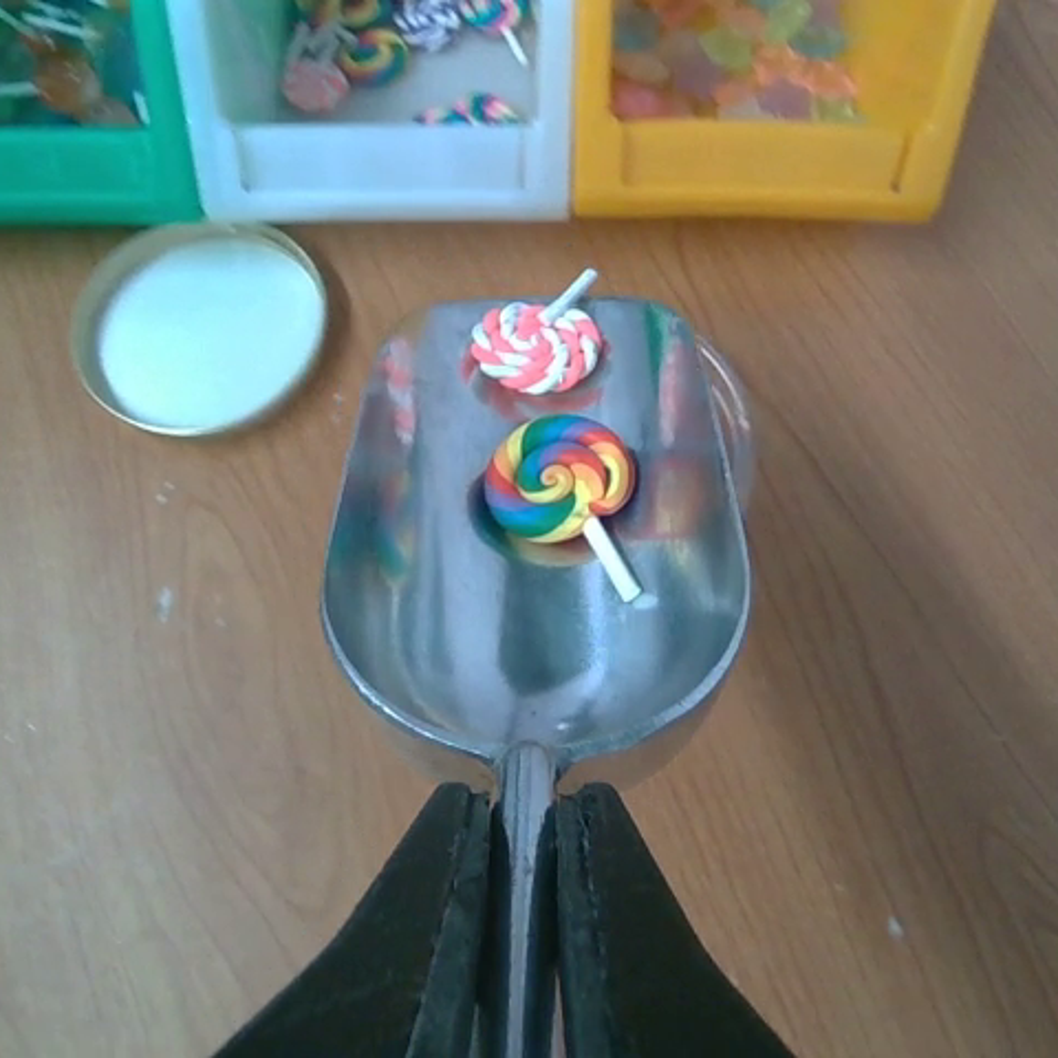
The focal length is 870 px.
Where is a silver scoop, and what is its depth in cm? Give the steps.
Position in the image: (501, 649)
Opposite edges: (371, 704), (742, 629)
Apparent size = sqrt((742 - 371)**2 + (704 - 629)**2) = 379 px
True size ~ 5.1 cm
Distance from the camera = focal length * true size / apparent size = 870 * 5.1 / 379 = 11.7 cm
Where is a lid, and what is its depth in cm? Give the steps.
Position in the image: (201, 320)
Opposite edges: (73, 330), (322, 330)
Apparent size = 322 - 73 = 249 px
True size ~ 8.5 cm
Distance from the camera = focal length * true size / apparent size = 870 * 8.5 / 249 = 29.7 cm
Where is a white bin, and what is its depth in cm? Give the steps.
Position in the image: (270, 164)
Opposite edges: (186, 111), (569, 111)
Apparent size = 569 - 186 = 383 px
True size ~ 11.9 cm
Distance from the camera = focal length * true size / apparent size = 870 * 11.9 / 383 = 27.0 cm
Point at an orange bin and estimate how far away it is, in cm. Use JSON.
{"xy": [882, 166], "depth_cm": 27.3}
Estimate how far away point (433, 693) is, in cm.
11.7
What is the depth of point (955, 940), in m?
0.233
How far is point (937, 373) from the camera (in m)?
0.291
